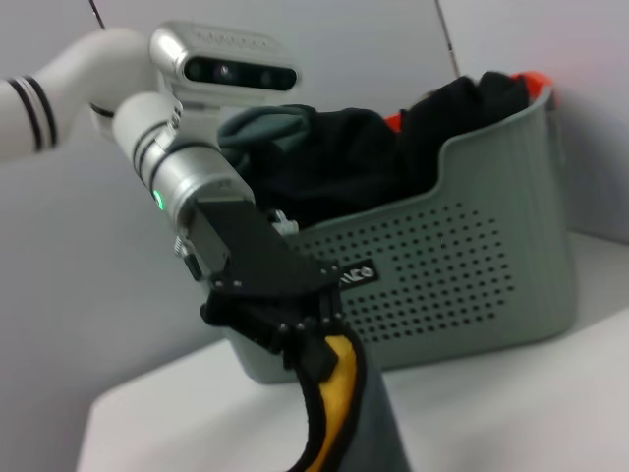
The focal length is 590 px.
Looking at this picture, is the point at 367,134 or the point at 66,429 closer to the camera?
the point at 367,134

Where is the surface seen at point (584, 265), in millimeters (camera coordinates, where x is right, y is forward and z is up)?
(267, 609, -28)

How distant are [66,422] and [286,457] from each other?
390mm

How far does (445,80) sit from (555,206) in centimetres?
33.6

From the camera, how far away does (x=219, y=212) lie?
0.368 meters

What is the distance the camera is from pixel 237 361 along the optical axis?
0.680 meters

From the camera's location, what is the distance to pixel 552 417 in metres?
0.405

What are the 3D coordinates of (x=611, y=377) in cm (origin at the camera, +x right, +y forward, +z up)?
(20.6, 42.7, -9.9)

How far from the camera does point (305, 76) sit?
0.716 meters

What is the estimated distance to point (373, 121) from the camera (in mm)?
577

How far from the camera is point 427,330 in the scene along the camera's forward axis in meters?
0.514

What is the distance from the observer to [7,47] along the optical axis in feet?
2.069

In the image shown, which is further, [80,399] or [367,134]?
[80,399]

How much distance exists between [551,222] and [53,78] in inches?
15.15

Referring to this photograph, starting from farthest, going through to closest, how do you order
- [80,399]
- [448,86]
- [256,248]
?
[80,399] → [448,86] → [256,248]

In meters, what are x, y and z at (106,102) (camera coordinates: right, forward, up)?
(-0.159, 0.444, 0.100)

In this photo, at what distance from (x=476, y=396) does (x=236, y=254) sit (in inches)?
9.28

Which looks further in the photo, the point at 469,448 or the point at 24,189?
the point at 24,189

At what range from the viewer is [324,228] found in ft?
1.634

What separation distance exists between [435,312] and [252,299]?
24.0cm

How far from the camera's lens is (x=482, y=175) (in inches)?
18.10

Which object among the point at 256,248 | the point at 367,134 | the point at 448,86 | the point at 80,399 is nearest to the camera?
the point at 256,248

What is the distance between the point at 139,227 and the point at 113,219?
0.030m
